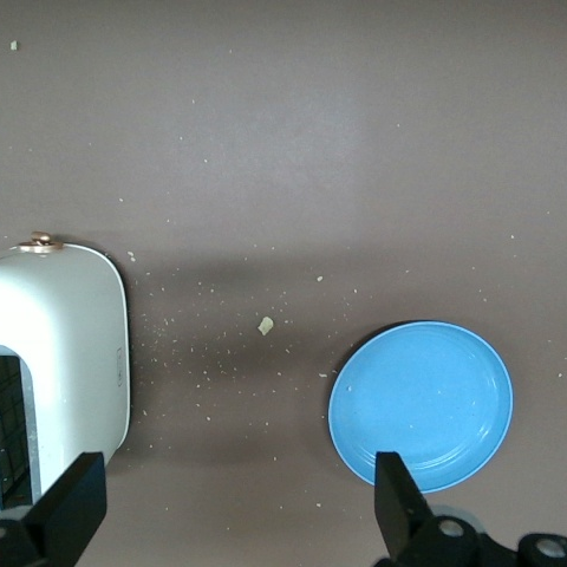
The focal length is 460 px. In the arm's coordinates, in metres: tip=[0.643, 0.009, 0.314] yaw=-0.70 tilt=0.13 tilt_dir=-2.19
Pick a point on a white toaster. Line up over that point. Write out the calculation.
White toaster: pixel (18, 332)
Spot straight below the gripper: (257, 282)
Error right in the picture ≈ -0.164 m
Error up in the picture ≈ 0.002 m
Picture right, in the arm's axes = (cos(yaw), sin(yaw)) = (cos(-0.70), sin(-0.70)) = (0.765, -0.644)
Picture up, in the arm's axes = (-sin(yaw), cos(yaw)) = (0.644, 0.765)
Move = error right × picture right + error up × picture up = -0.164 × (0.765, -0.644) + 0.002 × (0.644, 0.765) = (-0.124, 0.107) m
Goal = tip + move = (0.643, 0.009) + (-0.124, 0.107) = (0.519, 0.116) m
Distance to move = √((-0.124)² + 0.107²) = 0.164 m
Lined up before moving (within 0.02 m)? 0.164 ≥ 0.02, so no
